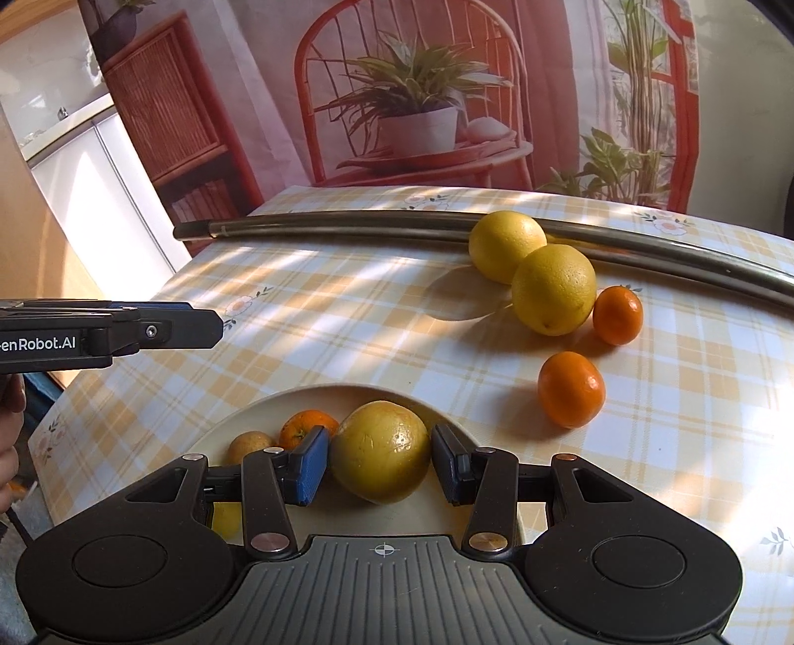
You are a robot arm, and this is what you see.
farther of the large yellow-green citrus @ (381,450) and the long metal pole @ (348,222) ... long metal pole
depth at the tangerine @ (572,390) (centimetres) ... 16.1
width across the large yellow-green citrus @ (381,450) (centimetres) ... 3.5
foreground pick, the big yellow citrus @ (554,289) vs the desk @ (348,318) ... big yellow citrus
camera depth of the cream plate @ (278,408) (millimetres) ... 206
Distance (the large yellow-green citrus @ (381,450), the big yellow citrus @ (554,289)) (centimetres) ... 13.7
